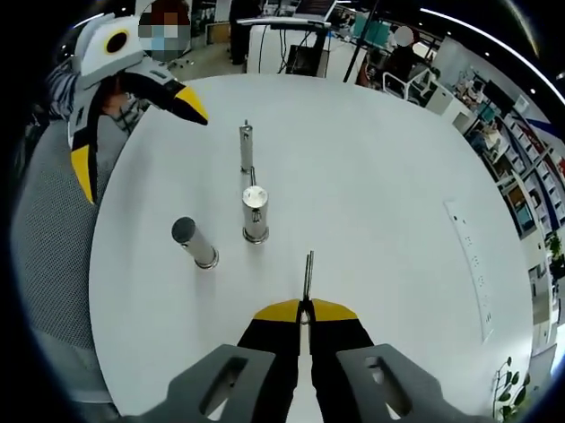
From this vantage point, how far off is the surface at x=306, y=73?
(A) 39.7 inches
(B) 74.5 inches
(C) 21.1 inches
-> B
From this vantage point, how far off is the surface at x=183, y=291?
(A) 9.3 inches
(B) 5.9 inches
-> B
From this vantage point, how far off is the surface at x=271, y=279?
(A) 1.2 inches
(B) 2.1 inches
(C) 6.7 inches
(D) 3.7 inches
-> C
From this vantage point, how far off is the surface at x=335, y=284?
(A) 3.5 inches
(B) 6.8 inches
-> B
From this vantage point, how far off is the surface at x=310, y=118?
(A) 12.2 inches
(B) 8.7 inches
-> A
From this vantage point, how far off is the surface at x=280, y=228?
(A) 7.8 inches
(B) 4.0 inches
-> A
